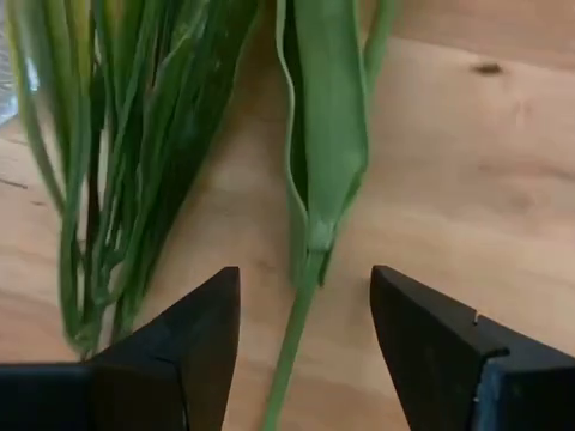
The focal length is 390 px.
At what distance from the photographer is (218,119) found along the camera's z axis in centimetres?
10.6

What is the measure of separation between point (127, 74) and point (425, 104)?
0.079 m

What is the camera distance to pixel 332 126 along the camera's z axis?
0.095 m

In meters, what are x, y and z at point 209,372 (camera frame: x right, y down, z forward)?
(-0.015, 0.029, 0.071)

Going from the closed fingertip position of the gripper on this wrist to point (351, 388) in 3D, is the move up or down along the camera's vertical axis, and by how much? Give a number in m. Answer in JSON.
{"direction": "down", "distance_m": 0.035}

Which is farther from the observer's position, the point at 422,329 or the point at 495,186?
the point at 495,186

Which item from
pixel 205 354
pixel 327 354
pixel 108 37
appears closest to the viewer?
pixel 205 354

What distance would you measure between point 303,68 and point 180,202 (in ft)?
0.164

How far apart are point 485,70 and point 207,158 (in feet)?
0.256

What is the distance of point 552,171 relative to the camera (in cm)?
10.5

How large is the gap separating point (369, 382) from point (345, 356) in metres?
0.011

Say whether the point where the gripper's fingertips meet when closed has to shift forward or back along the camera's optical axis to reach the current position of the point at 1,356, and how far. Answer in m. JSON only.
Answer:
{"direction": "forward", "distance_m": 0.019}

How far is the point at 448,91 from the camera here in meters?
0.103

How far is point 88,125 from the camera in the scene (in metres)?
0.105

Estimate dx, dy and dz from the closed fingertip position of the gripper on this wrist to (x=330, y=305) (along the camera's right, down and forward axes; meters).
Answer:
(0.006, 0.008, 0.007)

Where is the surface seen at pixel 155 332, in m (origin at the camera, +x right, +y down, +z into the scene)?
(-0.023, 0.020, 0.066)

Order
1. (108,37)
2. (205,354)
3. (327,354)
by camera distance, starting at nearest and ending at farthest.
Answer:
(205,354) < (108,37) < (327,354)

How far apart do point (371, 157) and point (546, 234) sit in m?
0.052

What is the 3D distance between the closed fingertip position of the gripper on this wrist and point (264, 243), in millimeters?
18

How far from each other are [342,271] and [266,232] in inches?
0.97

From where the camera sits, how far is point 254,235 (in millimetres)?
114

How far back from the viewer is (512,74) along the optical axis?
0.333 feet

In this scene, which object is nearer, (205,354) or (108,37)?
(205,354)

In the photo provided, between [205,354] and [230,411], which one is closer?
[205,354]

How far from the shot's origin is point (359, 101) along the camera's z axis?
3.72 inches

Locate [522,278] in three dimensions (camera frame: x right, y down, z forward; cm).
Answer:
(6.6, 1.8, 11.1)

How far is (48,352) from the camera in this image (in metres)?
0.127
